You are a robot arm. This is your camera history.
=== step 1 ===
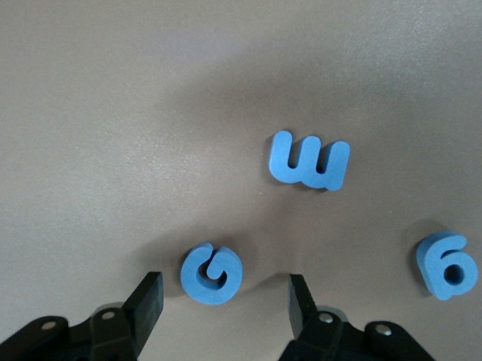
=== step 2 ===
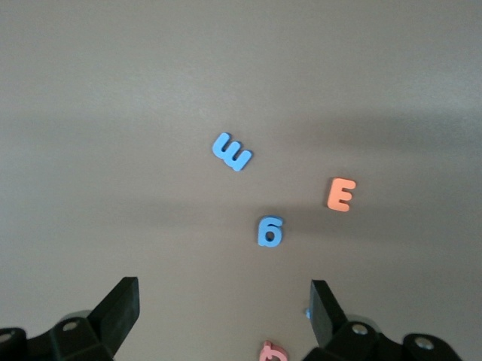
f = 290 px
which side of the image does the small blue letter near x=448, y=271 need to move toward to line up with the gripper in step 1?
left
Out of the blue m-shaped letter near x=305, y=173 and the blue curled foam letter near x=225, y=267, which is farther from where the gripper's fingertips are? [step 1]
blue m-shaped letter
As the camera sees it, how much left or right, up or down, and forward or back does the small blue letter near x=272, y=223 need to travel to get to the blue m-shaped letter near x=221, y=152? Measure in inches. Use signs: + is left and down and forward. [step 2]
2.0, -2.8, -0.3
